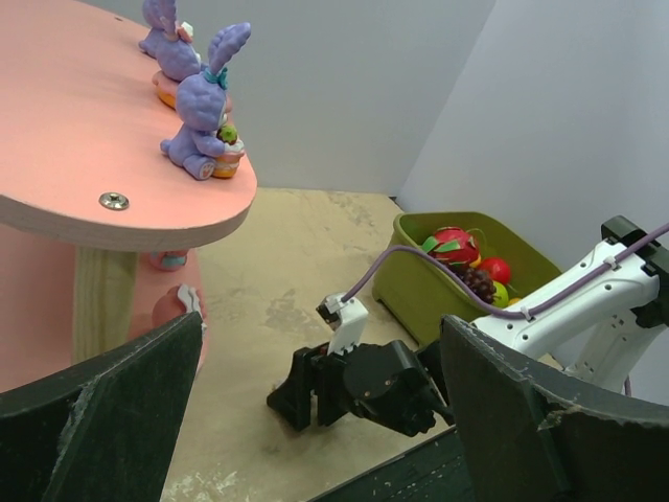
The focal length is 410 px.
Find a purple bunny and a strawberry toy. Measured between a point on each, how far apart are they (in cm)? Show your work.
Purple bunny: at (195, 146), depth ~ 24.7 cm
Strawberry toy: at (454, 246), depth ~ 85.3 cm
Gap across the image ~ 32.8 cm
Depth gap = 85.3 - 24.7 = 60.6 cm
Total distance = sqrt(gap across the image**2 + depth gap**2) = sqrt(32.8**2 + 60.6**2) = 68.9 cm
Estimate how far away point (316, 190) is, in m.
1.134
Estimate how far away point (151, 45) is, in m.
0.384
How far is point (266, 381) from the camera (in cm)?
58.3
